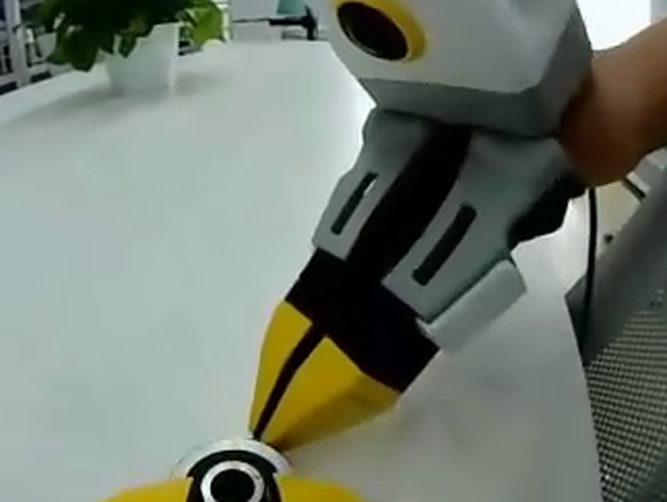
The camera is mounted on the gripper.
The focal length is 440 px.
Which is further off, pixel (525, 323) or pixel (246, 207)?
Pixel (246, 207)
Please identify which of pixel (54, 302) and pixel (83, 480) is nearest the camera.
Pixel (83, 480)
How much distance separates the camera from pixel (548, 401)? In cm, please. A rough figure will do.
About 18 centimetres
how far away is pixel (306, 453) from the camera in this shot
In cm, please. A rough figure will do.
About 15 centimetres
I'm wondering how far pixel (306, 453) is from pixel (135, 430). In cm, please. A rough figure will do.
About 7 centimetres
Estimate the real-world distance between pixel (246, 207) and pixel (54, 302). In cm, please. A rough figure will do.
About 16 centimetres
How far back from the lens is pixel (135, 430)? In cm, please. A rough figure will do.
About 15 centimetres
